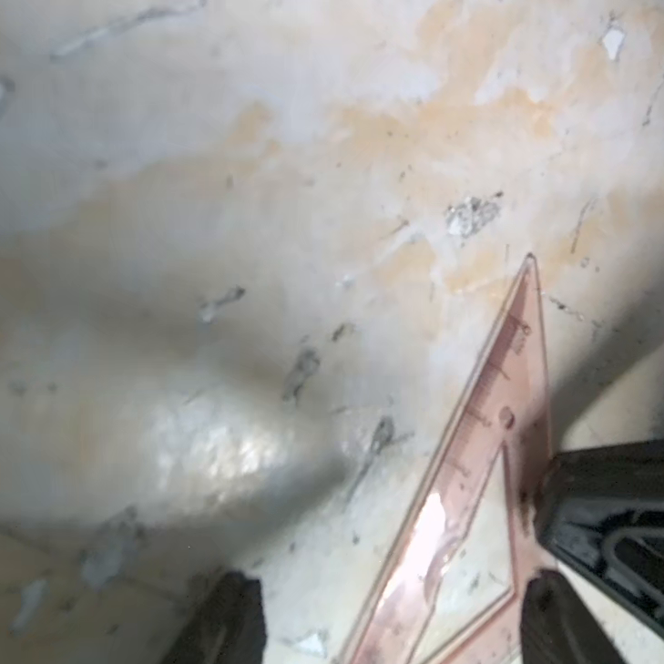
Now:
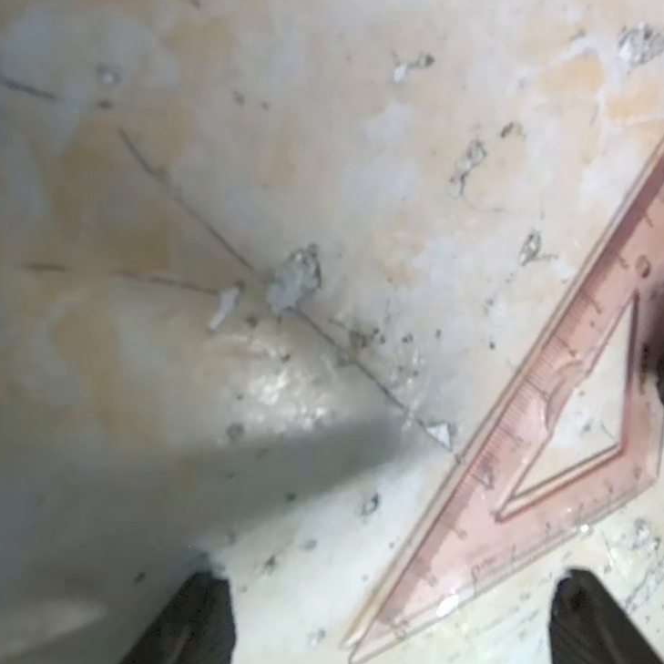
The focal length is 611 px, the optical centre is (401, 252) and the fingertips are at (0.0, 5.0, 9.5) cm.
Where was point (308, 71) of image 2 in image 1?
[99, 340]
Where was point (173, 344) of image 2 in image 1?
out of view
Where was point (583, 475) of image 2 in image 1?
[479, 630]
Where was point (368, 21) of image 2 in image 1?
[163, 274]
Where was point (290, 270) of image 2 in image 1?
[106, 541]
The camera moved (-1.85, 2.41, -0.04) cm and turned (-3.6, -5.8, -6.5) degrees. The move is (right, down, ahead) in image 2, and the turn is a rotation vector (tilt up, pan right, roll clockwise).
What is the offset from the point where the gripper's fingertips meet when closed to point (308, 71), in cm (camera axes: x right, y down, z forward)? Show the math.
In image 1: (99, 340)
Lens distortion: small, but non-square pixels can throw off triangulation
Depth ≈ 8.1 cm
Right of the camera = (x − centre x) × depth / focal length = (308 − 401) × 8.1 / 611 = -1.2 cm
Down from the camera = (y − centre y) × depth / focal length = (71 − 252) × 8.1 / 611 = -2.4 cm
From the fingertips = (right, down, depth) − fingertips = (-1.2, -2.4, 8.1) − (0.0, 5.0, 9.5) = (-1.2, -7.4, -1.4) cm
Is that point where the fingertips would close? no
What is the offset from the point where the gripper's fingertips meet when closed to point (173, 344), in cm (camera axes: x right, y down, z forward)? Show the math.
In image 1: out of view, so can't triangulate
Depth ≈ 8.2 cm
Right of the camera = (x − centre x) × depth / focal length = (173 − 401) × 8.2 / 611 = -3.1 cm
Down from the camera = (y − centre y) × depth / focal length = (344 − 252) × 8.2 / 611 = 1.2 cm
From the fingertips = (right, down, depth) − fingertips = (-3.1, 1.2, 8.2) − (0.0, 5.0, 9.5) = (-3.1, -3.8, -1.3) cm
Is that point where the fingertips would close? no
